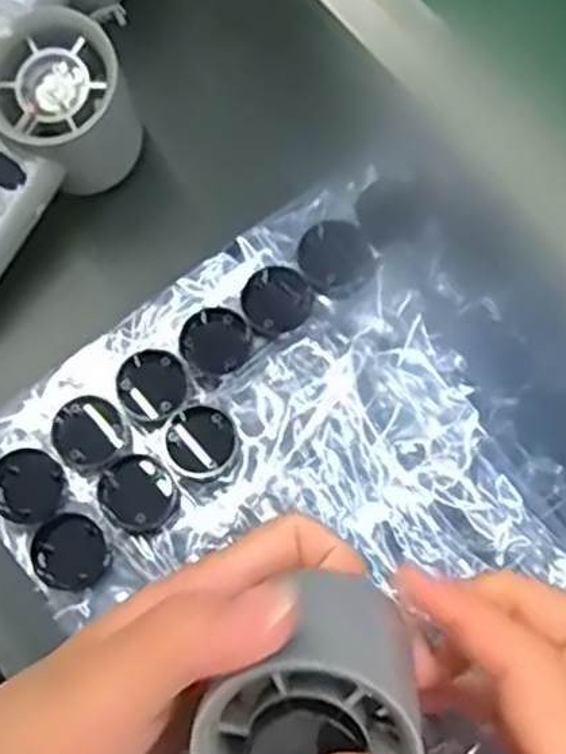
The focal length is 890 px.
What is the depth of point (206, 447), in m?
0.351
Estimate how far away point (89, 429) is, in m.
0.355
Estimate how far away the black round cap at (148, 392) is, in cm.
36.5
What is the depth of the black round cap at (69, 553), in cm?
35.6
